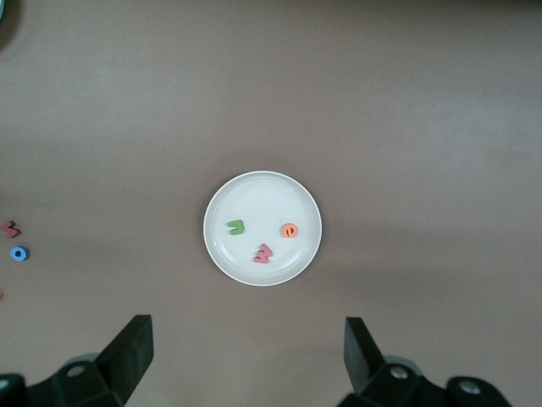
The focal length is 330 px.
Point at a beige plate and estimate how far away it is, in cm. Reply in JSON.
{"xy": [222, 255], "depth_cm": 57.2}
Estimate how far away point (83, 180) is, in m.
0.550
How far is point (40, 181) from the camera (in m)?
0.549
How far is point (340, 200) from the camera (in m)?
0.569
